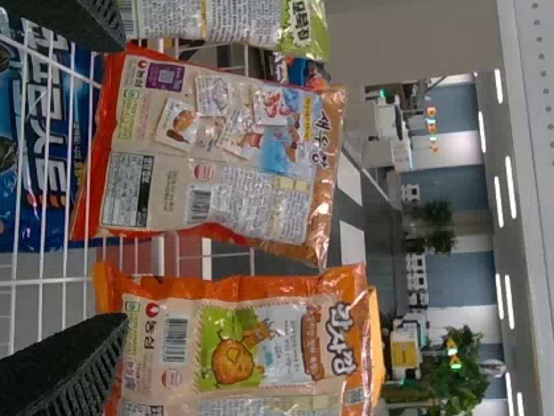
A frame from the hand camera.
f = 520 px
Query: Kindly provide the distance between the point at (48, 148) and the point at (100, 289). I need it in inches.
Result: roughly 5.2 in
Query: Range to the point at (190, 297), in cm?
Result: Its depth is about 42.1 cm.
